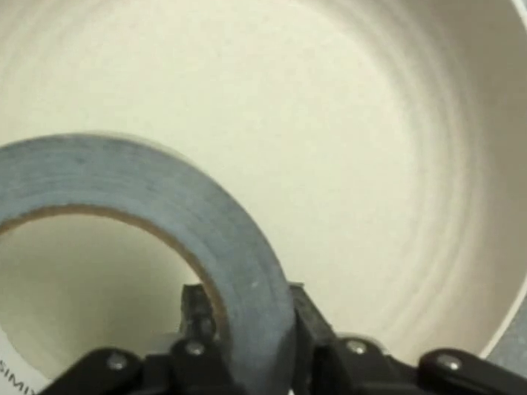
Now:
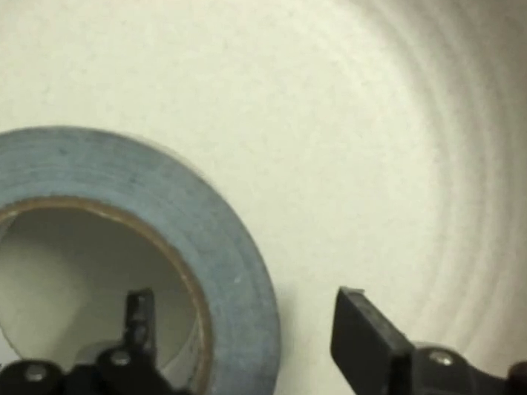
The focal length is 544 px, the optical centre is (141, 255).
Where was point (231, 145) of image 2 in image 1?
[246, 138]
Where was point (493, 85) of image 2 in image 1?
[444, 50]
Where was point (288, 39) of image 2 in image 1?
[274, 47]
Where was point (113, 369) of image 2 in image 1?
on the gripper
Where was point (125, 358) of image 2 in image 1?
on the gripper
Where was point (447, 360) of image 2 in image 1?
on the gripper
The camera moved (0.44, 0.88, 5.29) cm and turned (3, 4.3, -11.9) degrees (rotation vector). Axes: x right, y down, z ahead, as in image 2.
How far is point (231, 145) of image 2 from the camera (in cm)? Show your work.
In image 1: (246, 138)
Lens distortion: small
Without the rotation = (246, 138) rotated by (-3, -4.3, 11.9) degrees = (222, 188)
Parallax in y = 188 - 145 = 43 px
Pixels from centre = 188 - 255 = -67 px
Depth = (focal length · move down - pixels from centre · move ahead) / parallax = (544 · 0.88 - (-67) · 5.29) / 43 = (478.72 - (-354.43)) / 43 = 833.15 / 43 = 19.4 cm
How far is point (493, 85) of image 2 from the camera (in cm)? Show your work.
In image 1: (444, 50)
Lens distortion: small
Without the rotation = (444, 50) rotated by (-3, -4.3, 11.9) degrees = (419, 148)
Parallax in x = 419 - 493 = -74 px
Pixels from centre = 419 - 141 = 278 px
Depth = (focal length · move right - pixels from centre · move ahead) / parallax = (544 · 0.44 - 278 · 5.29) / (-74) = (239.36 - 1470.62) / (-74) = -1231.26 / (-74) = 16.6 cm
